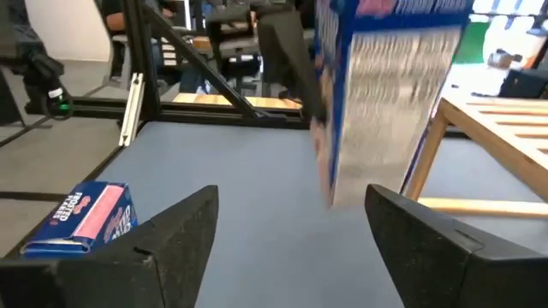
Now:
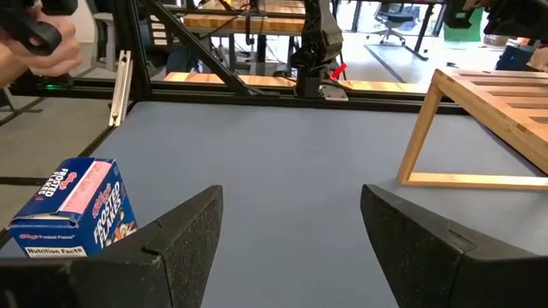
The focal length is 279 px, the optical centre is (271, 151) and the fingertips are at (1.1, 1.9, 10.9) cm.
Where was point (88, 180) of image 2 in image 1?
[101, 205]
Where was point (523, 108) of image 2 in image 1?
[531, 138]
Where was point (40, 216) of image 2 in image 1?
[54, 240]
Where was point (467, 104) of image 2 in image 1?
[474, 134]
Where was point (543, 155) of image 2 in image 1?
out of view
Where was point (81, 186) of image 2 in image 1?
[95, 211]
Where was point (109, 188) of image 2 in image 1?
[120, 212]
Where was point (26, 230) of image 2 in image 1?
[41, 254]
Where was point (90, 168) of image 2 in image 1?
[103, 192]
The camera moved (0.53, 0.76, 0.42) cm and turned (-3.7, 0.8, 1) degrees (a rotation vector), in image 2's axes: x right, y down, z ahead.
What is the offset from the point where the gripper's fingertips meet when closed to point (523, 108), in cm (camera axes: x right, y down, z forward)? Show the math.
Same point in image 1: (531, 138)
Lens distortion: small
Corrected for the turn = (531, 138) rotated by (3.7, -0.8, -1) degrees = (525, 116)
Parallax in y = 116 − 108 = 8 px, too small to triangulate
Estimated depth ≈ 24.8 cm
Right of the camera ≈ 22.8 cm
Down from the camera ≈ -3.9 cm
Offset = (right, down, depth) − fingertips = (22.8, -3.9, 24.8) − (1.1, 1.9, 10.9) = (21.7, -5.8, 13.9) cm
Between the fingers? no
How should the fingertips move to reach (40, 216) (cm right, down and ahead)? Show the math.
Same point in image 1: (54, 240)
Lens distortion: small
Corrected for the turn = (54, 240) rotated by (3.7, -0.8, -1) degrees = (53, 225)
Parallax in x = 53 − 40 = 13 px
Pixels from centre = 53 − 271 = -218 px
Depth = (focal length × move right − pixels from centre × move ahead) ÷ parallax = (279 × 0.53 − (-218) × 0.42) ÷ 13 = (147.87 − (-91.56)) ÷ 13 = 239.43 ÷ 13 = 18.4 cm
Right of the camera ≈ -15.4 cm
Down from the camera ≈ 4.3 cm
Offset = (right, down, depth) − fingertips = (-15.4, 4.3, 18.4) − (1.1, 1.9, 10.9) = (-16.5, 2.4, 7.5) cm
Between the fingers? no
